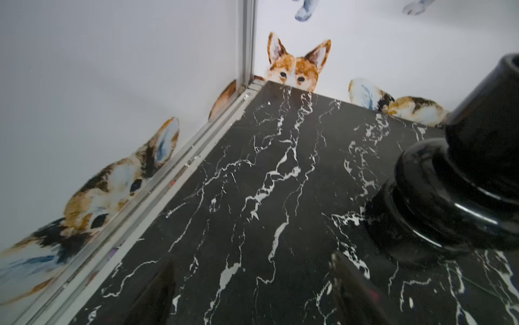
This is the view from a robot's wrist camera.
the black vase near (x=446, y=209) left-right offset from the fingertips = right: 15 centimeters
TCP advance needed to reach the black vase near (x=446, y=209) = 4 centimeters
